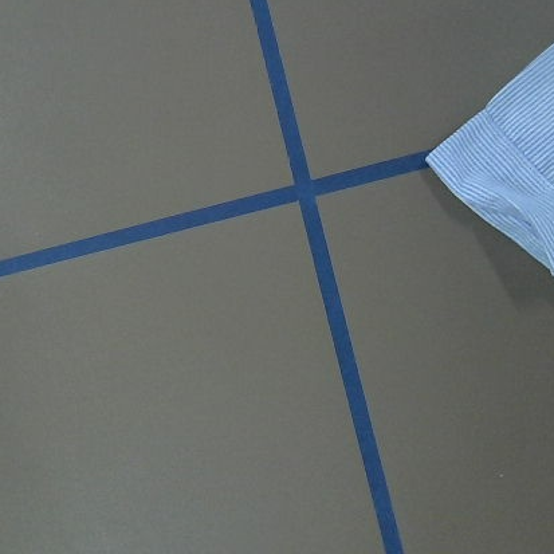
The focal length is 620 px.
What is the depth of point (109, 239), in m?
0.380
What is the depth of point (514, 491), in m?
0.343
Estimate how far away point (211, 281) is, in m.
0.370
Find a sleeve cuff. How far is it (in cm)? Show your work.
Pixel: (479, 161)
Edge pixels: (503, 232), (553, 185)
Apparent size = √((553 - 503)² + (232 - 185)²) = 69 px
Physical size ≈ 3.7 cm
Depth = focal length × physical size / apparent size = 620 × 3.7 / 69 = 33.2 cm
